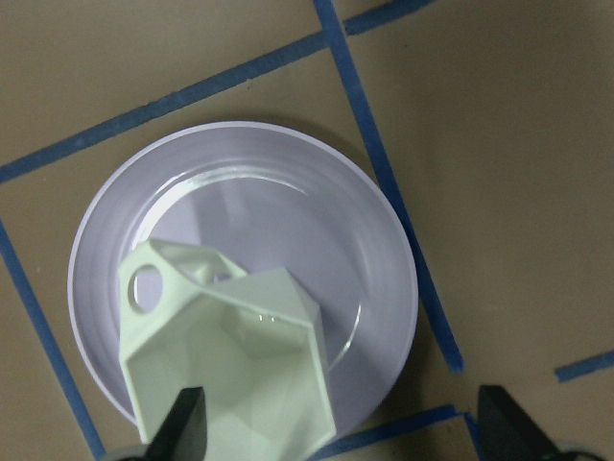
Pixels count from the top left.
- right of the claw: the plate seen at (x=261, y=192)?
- no
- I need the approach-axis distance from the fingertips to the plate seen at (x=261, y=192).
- 11cm
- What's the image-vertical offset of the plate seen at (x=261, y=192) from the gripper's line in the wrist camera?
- up: 7cm
